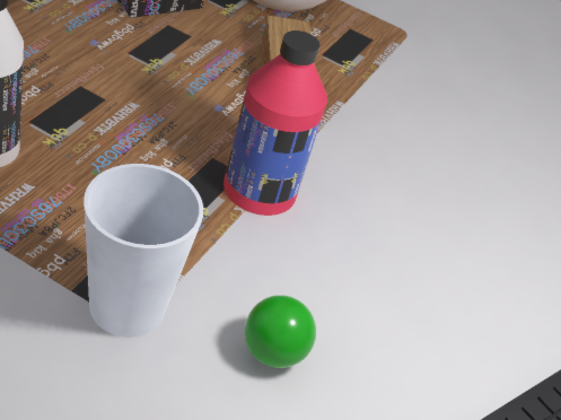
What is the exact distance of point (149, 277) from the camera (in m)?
0.618

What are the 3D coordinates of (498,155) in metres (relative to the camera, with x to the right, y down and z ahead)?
(0.225, -0.057, 0.942)

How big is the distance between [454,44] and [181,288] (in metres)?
0.533

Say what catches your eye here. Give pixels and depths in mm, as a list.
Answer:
- ball (280, 331): 651 mm

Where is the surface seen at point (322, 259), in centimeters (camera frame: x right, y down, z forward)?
(3.6, 4.2, 77.8)

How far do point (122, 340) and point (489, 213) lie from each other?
38.5 centimetres

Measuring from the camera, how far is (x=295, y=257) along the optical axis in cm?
77.2

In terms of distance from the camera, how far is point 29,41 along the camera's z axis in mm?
907

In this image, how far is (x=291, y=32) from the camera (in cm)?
72.0

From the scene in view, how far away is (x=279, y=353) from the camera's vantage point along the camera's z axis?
654mm

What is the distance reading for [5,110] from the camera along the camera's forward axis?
730 millimetres

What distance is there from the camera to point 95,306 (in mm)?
662

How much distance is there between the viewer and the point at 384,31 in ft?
3.516
